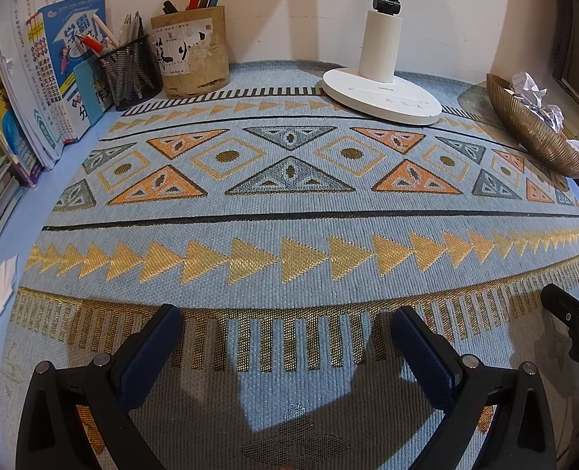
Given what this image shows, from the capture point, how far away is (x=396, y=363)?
0.099 metres

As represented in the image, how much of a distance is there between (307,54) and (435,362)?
0.397m

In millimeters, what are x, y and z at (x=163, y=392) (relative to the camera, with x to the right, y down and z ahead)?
(-58, 73, 88)

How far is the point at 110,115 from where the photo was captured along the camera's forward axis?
0.264 m

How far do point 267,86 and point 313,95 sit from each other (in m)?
0.065

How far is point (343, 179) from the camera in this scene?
0.559ft

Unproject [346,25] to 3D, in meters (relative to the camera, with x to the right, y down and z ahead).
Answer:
(0.086, -0.307, 0.263)

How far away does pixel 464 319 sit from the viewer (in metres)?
0.108

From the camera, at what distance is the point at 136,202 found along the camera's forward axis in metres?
0.157

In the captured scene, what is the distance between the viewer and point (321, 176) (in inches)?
6.75

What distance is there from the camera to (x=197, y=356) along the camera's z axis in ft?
0.328

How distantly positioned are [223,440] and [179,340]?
52mm

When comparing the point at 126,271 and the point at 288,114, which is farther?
the point at 288,114

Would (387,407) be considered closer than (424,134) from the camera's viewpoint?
Yes

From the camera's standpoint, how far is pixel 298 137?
0.663 feet

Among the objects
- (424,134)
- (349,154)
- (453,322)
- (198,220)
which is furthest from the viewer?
(424,134)

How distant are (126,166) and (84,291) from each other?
0.401 ft

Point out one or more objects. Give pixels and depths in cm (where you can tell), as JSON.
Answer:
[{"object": "tan pen holder", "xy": [190, 54], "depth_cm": 22.0}, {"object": "black mesh pen cup", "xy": [129, 72]}, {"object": "pale blue woven mat", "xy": [271, 212], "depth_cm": 15.1}]
